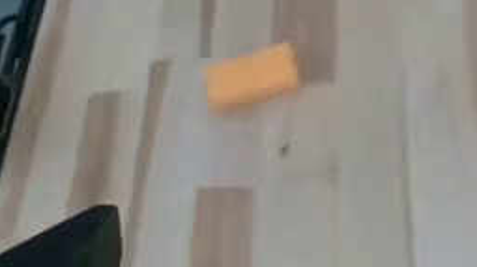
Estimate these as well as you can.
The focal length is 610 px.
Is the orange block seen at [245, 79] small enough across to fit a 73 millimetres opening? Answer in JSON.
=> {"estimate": true}
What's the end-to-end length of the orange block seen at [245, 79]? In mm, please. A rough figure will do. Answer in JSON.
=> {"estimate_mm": 62}
